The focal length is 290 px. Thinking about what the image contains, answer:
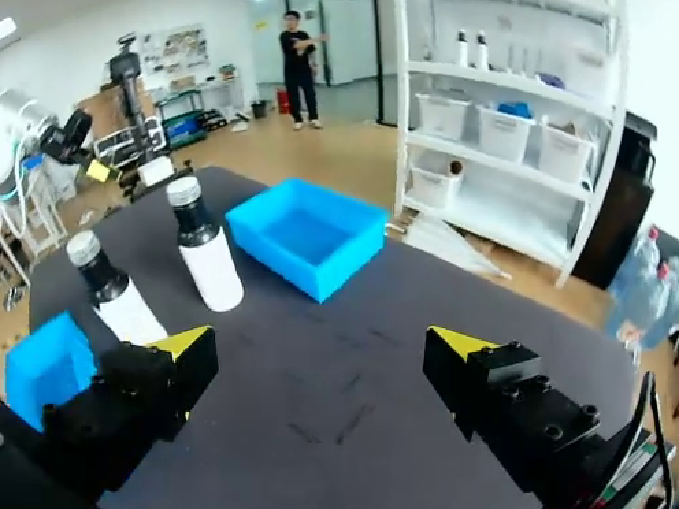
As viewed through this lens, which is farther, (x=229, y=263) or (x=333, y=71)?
(x=333, y=71)

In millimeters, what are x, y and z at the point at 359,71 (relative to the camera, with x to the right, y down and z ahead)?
(273, -2379, 3242)

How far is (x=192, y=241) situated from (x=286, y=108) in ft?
14.603

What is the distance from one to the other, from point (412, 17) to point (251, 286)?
1911 millimetres

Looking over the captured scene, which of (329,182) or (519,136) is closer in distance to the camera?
(519,136)

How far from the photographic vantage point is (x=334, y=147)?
2926 mm

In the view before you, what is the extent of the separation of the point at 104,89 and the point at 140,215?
356.9 cm

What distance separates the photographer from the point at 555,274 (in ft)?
4.331

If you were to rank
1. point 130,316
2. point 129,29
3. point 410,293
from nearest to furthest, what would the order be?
point 130,316, point 410,293, point 129,29

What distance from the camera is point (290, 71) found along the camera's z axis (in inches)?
112.81

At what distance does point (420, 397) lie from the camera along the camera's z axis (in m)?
0.300

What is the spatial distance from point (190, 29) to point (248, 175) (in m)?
3.026

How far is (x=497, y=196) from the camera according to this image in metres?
1.665

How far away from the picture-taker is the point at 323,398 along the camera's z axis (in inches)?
12.03

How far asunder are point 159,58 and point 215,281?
449.9 cm

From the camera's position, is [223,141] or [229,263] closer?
[229,263]

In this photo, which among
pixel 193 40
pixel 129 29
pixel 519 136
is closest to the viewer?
pixel 519 136

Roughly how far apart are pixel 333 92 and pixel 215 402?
13.788ft

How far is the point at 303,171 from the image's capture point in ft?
8.237

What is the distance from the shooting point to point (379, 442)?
26.2 cm

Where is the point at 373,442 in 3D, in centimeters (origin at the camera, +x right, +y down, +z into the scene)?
(3.7, 20.3, 26.3)

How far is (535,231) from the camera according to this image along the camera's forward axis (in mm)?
1398

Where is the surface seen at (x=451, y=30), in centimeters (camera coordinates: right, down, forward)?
(69.1, -133.2, 126.3)
